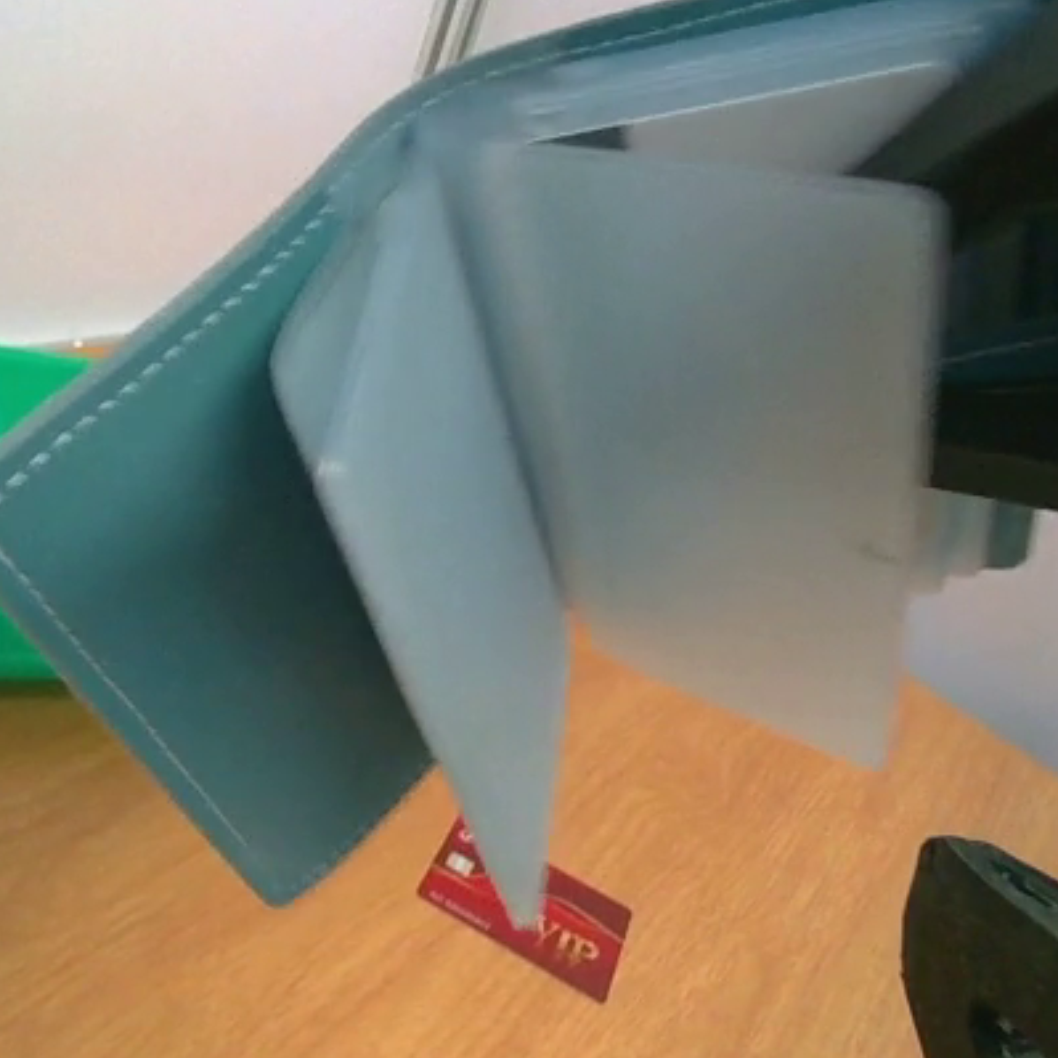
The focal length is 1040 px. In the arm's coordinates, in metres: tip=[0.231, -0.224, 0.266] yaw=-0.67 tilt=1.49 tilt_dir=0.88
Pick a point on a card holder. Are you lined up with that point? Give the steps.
Card holder: at (184, 619)
Spot straight below the gripper: below the image
Offset right in the image ≈ -0.030 m
Offset up in the image ≈ 0.038 m
Image right, in the arm's axes = (cos(yaw), sin(yaw)) = (cos(-0.67), sin(-0.67)) = (0.784, -0.621)
Image up, in the arm's axes = (-sin(yaw), cos(yaw)) = (0.621, 0.784)
Move = offset right × image right + offset up × image up = -0.030 × (0.784, -0.621) + 0.038 × (0.621, 0.784) = (0.000, 0.048) m
Goal = tip + move = (0.231, -0.224) + (0.000, 0.048) = (0.231, -0.176) m
Length of the move = √(0.000² + 0.048²) = 0.048 m
Lined up (within 0.02 m)? 0.048 ≥ 0.02, so no
